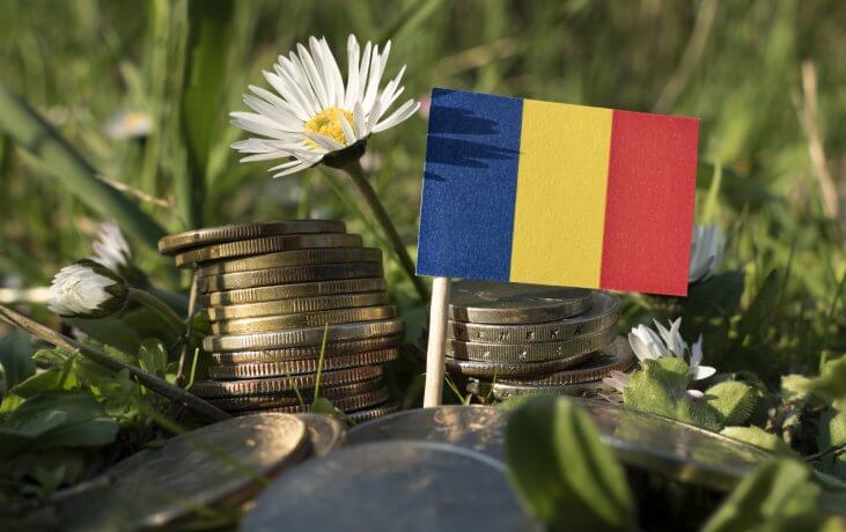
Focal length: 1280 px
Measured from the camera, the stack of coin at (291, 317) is 15.0 centimetres away.
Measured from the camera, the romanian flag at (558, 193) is 15.2 centimetres away.
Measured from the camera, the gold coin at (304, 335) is 14.8 centimetres away.
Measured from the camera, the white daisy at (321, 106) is 16.1 centimetres away.
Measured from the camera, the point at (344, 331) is 15.0 centimetres away.
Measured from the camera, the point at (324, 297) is 15.1 centimetres away.
